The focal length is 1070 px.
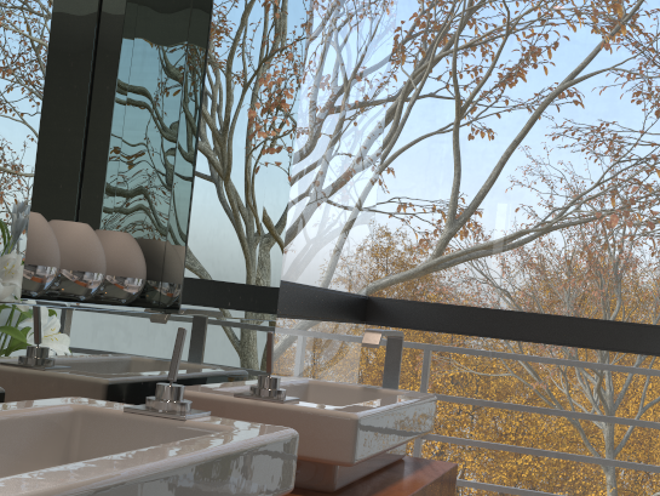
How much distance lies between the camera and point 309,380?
2477 millimetres

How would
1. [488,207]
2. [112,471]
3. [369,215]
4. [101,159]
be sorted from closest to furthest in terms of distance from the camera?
[112,471] < [101,159] < [369,215] < [488,207]

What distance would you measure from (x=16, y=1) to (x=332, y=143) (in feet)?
41.1

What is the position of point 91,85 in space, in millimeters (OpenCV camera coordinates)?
(-461, -313, 2063)

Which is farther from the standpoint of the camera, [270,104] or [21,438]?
[270,104]

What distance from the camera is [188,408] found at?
4.67 feet

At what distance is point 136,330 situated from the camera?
1842mm

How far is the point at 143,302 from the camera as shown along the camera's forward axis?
1.99 metres

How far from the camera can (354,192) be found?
16.6ft

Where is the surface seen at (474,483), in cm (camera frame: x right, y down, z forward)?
(99, 162, 740)

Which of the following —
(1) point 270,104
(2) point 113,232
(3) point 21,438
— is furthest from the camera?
(1) point 270,104

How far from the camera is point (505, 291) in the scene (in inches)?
1327

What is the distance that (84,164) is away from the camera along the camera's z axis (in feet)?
6.75

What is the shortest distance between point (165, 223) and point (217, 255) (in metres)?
0.17

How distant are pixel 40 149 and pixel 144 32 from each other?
1.04ft

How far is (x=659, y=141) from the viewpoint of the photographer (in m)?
5.31

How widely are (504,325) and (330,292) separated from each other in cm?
64

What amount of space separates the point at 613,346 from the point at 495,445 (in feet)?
14.1

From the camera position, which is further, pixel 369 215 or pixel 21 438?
pixel 369 215

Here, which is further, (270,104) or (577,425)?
(577,425)

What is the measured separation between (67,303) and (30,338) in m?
0.13

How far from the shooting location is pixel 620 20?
15936mm

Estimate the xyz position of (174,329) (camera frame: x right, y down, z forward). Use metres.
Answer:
(-0.29, 0.15, 2.00)
